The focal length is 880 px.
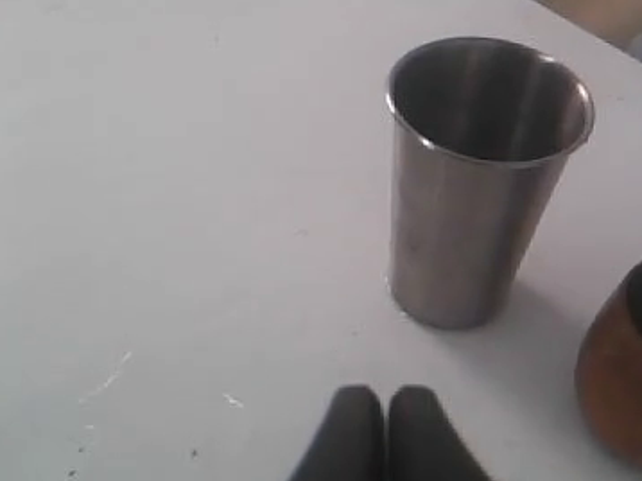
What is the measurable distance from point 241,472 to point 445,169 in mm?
151

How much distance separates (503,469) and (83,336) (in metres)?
0.199

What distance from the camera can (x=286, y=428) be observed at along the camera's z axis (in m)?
0.386

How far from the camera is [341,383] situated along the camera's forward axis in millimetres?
405

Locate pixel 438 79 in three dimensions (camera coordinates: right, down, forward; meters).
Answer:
(0.052, -0.071, 0.386)

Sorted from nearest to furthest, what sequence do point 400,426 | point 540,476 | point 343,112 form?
point 400,426 < point 540,476 < point 343,112

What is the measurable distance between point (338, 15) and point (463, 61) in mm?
257

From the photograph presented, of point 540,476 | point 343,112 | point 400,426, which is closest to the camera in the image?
point 400,426

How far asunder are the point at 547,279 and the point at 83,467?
0.245 meters

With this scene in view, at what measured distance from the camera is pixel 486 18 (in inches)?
25.12

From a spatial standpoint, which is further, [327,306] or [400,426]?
[327,306]

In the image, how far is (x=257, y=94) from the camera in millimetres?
553

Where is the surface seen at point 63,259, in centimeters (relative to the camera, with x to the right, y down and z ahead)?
(-12.7, 0.9, 44.7)

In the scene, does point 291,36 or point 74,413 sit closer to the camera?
point 74,413

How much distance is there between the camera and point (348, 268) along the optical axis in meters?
0.456

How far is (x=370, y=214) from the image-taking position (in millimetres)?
484

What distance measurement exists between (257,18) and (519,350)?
31.2 cm

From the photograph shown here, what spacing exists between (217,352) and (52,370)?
72 mm

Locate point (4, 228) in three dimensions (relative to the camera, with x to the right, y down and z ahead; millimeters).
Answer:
(-160, -6, 459)

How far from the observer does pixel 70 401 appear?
391 millimetres

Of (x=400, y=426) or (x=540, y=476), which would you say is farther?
(x=540, y=476)

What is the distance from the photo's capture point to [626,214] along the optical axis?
0.500m

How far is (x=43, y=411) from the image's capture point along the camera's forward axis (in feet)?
1.268
